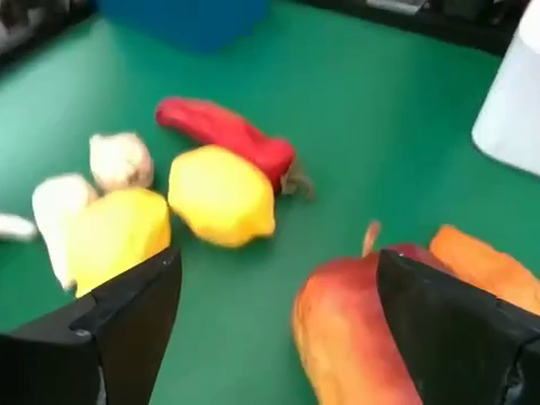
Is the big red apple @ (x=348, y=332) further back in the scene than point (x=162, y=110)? No.
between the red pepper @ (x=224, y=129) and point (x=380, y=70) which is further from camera Point (x=380, y=70).
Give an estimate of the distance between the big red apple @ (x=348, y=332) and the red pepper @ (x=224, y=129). Approximately 15.9 centimetres.
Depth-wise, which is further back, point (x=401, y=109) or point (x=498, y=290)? Point (x=401, y=109).
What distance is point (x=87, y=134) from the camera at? Approximately 29.0 centimetres.
